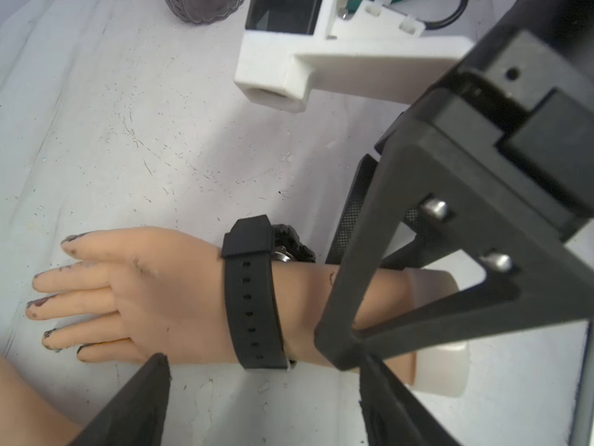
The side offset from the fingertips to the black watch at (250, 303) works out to 0.8 cm left.
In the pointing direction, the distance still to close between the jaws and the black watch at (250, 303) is 3.9 cm.
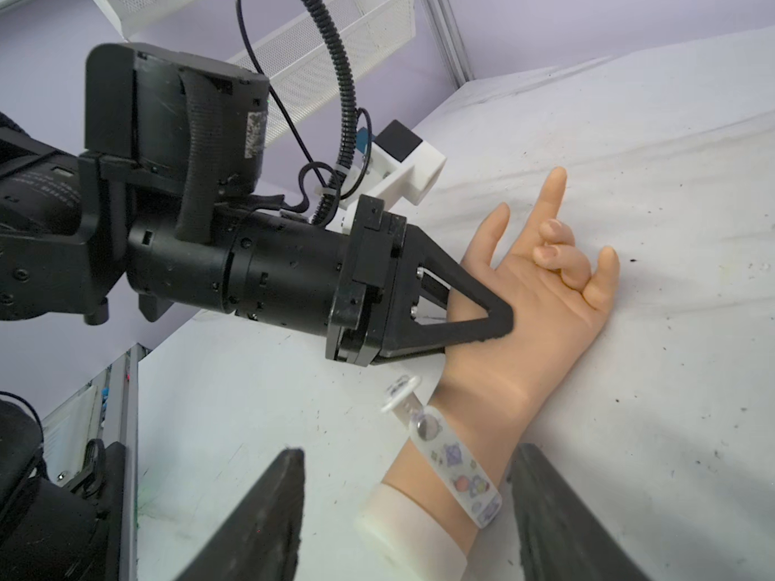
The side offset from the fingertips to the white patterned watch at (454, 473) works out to 2.0 cm right.
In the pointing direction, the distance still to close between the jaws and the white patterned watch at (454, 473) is 3.9 cm.
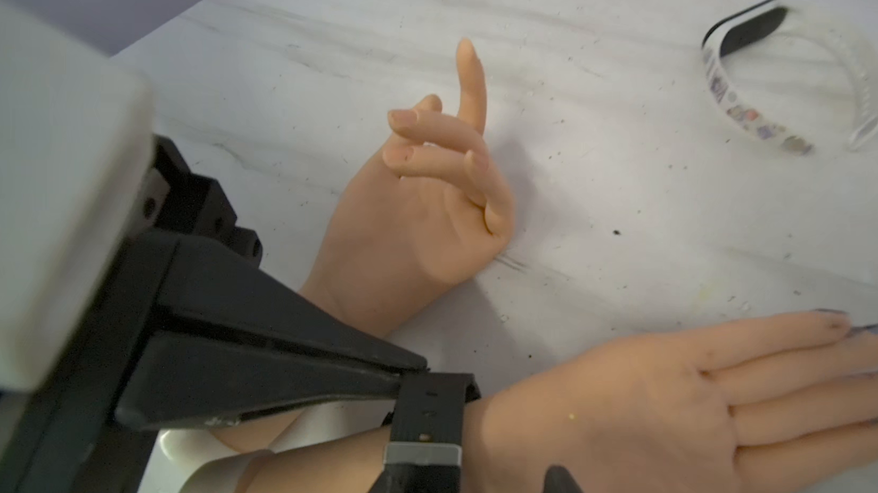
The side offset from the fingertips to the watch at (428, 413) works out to 1.3 cm left.
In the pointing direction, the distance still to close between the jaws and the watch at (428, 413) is 1.7 cm.
